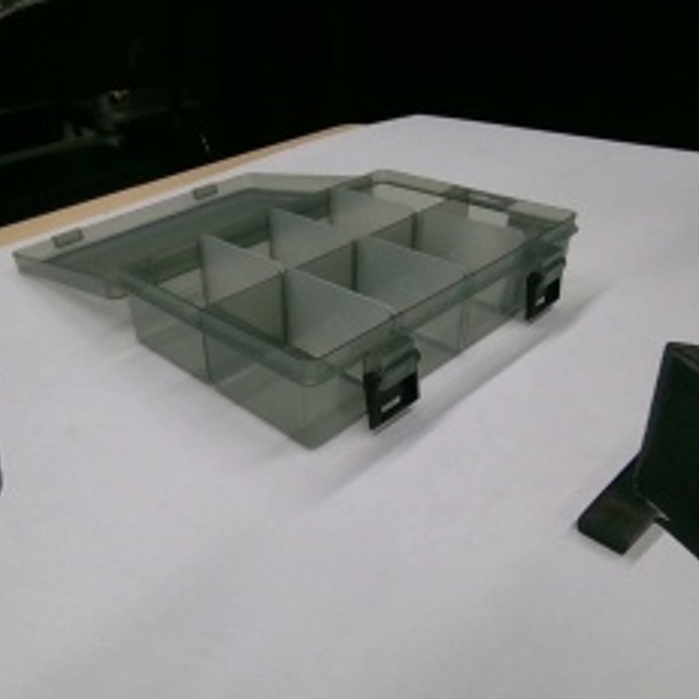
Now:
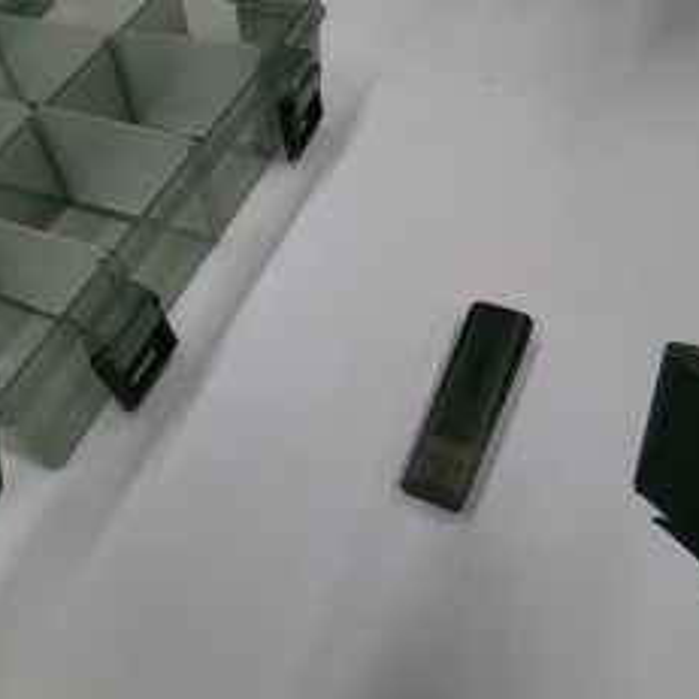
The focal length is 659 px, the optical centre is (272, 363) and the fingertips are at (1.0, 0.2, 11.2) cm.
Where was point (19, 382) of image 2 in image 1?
[323, 362]
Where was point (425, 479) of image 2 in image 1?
[598, 520]
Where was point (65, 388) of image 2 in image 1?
[332, 402]
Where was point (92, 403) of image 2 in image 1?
[345, 419]
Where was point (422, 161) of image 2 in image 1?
[634, 344]
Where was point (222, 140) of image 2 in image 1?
[486, 279]
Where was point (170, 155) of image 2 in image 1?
[448, 277]
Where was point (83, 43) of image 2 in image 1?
[397, 212]
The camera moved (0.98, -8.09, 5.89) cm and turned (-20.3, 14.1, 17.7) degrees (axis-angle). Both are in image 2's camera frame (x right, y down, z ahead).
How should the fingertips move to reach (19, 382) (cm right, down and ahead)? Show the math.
In image 1: (323, 362)
Lens distortion: small
Without the rotation = (323, 362) rotated by (20.3, -14.1, -17.7) degrees = (117, 129)
Parallax in y = 129 - 382 = -253 px
Pixels from centre = 129 - 363 = -234 px
Depth = (focal length * move down - pixels from centre * move ahead) / parallax = (659 * (-8.09) - (-234) * 5.89) / (-253) = (-5331.31 - (-1378.26)) / (-253) = -3953.05 / (-253) = 15.6 cm
Right of the camera = (x - centre x) * depth / focal length = (19 - 272) * 15.6 / 659 = -6.0 cm
Down from the camera = (y - centre y) * depth / focal length = (382 - 363) * 15.6 / 659 = 0.4 cm
Offset = (right, down, depth) - fingertips = (-6.0, 0.4, 15.6) - (1.0, 0.2, 11.2) = (-7.0, 0.2, 4.4) cm
Between the fingers? no
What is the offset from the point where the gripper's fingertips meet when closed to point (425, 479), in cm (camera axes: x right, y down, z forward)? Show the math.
In image 1: (598, 520)
Lens distortion: small
Without the rotation = (598, 520) rotated by (20.3, -14.1, -17.7) degrees = (411, 209)
Parallax in y = 209 - 479 = -270 px
Pixels from centre = 209 - 363 = -154 px
Depth = (focal length * move down - pixels from centre * move ahead) / parallax = (659 * (-8.09) - (-154) * 5.89) / (-270) = (-5331.31 - (-907.06)) / (-270) = -4424.25 / (-270) = 16.4 cm
Right of the camera = (x - centre x) * depth / focal length = (425 - 272) * 16.4 / 659 = 3.8 cm
Down from the camera = (y - centre y) * depth / focal length = (479 - 363) * 16.4 / 659 = 2.9 cm
Offset = (right, down, depth) - fingertips = (3.8, 2.9, 16.4) - (1.0, 0.2, 11.2) = (2.8, 2.7, 5.2) cm
Between the fingers? no
